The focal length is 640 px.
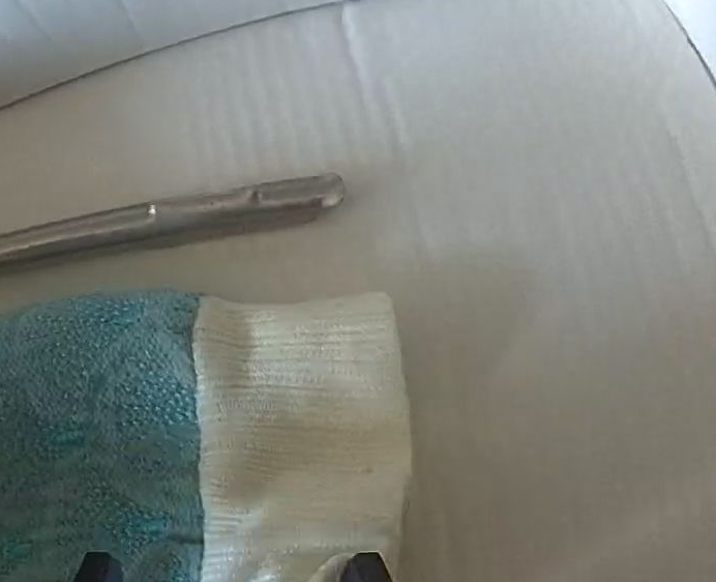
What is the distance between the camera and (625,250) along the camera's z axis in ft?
0.576

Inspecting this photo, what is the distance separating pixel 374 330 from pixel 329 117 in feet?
0.248

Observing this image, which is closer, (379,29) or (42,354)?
(42,354)

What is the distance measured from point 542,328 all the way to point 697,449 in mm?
56

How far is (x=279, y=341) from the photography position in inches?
6.25

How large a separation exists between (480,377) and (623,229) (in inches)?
2.48

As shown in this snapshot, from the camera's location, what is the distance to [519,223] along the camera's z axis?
18.1 centimetres

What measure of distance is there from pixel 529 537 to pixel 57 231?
0.169 metres

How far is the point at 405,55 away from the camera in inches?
7.91

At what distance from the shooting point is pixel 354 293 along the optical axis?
17.9cm

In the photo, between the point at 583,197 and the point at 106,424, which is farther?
the point at 583,197

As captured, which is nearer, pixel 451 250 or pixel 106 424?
pixel 106 424

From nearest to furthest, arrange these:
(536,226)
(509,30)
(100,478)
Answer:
1. (100,478)
2. (536,226)
3. (509,30)

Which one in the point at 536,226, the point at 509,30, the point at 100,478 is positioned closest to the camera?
the point at 100,478

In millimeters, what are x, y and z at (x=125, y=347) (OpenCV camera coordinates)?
(-60, 14, 156)

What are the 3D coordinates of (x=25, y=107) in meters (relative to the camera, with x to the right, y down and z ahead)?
(-0.120, -0.074, 0.211)

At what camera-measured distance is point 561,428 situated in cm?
16.3

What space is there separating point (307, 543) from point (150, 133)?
0.462 feet

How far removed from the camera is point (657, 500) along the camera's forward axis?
0.154 meters

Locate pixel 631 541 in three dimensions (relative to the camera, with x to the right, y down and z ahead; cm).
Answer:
(7.6, 6.2, 15.1)

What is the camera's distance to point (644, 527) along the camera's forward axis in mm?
152

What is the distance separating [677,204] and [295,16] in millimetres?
138

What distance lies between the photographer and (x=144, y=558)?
0.456 ft
